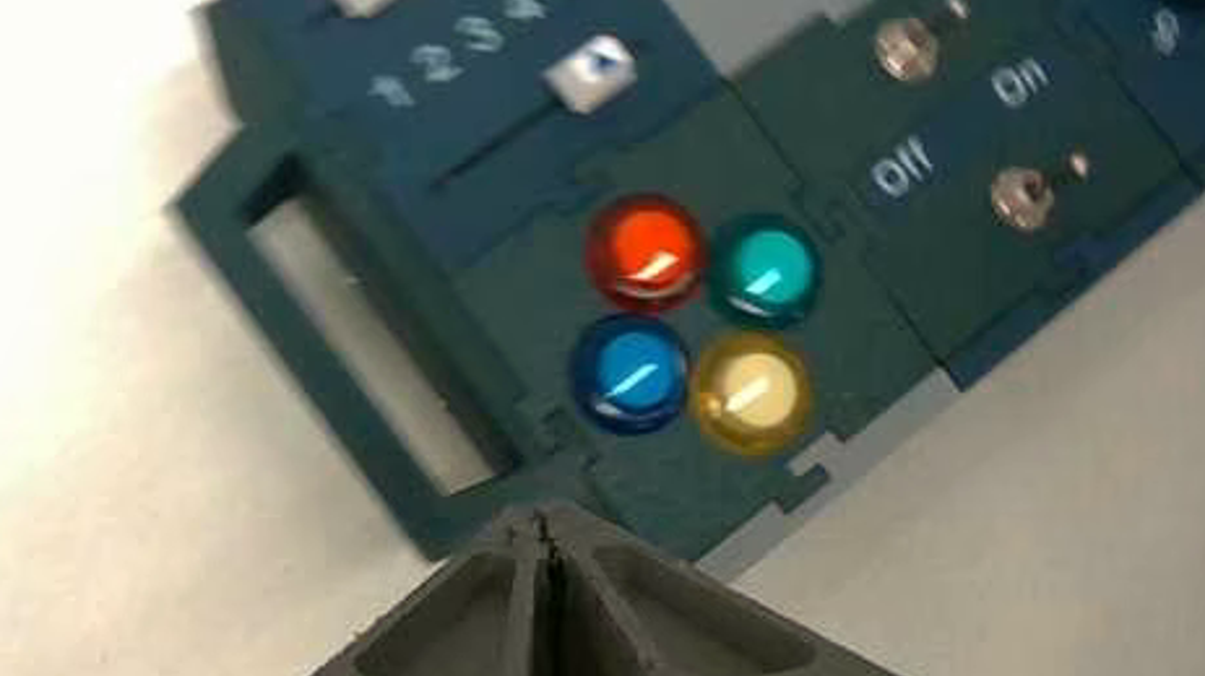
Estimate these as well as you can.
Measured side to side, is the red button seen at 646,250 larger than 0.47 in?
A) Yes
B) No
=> A) Yes
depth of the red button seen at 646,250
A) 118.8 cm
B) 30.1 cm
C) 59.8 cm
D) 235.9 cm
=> B) 30.1 cm
